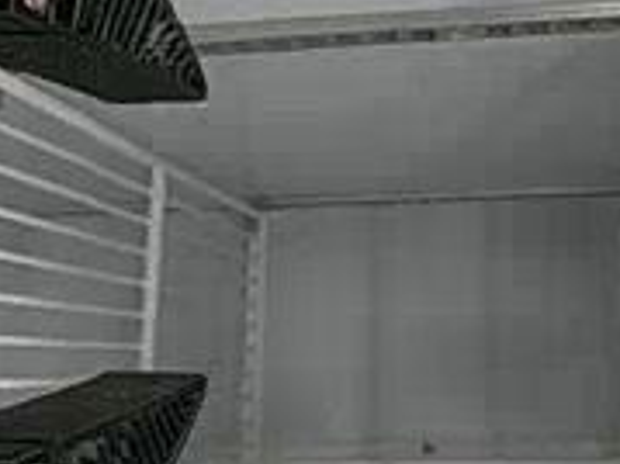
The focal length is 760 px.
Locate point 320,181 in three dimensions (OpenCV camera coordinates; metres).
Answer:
(0.009, -0.034, 0.515)

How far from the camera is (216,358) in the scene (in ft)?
1.888

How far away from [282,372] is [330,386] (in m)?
0.039

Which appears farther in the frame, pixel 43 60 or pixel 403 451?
pixel 403 451

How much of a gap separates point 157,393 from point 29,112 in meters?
0.236

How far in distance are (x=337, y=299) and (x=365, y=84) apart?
0.279 meters

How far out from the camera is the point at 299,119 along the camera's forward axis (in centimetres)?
38.2

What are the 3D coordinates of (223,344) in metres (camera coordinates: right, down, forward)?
(-0.061, 0.084, 0.583)

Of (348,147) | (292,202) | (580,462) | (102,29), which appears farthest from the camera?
(292,202)

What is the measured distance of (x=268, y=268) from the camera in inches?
23.70

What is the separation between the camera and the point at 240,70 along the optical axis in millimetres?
322

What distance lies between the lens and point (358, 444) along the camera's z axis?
567mm

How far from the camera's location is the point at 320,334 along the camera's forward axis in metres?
0.585

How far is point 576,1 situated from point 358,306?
36.0 cm

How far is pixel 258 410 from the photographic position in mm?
574

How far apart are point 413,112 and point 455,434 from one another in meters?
0.281

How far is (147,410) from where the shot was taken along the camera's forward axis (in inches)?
5.97

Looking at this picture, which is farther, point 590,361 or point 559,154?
point 590,361

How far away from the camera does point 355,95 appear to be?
0.344 m

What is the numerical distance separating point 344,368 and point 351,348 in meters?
0.016

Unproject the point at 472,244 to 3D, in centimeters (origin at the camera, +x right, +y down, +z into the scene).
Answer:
(12.3, 0.9, 55.7)

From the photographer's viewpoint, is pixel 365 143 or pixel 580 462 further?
pixel 580 462

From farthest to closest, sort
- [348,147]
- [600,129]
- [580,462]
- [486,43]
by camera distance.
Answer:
[580,462], [348,147], [600,129], [486,43]
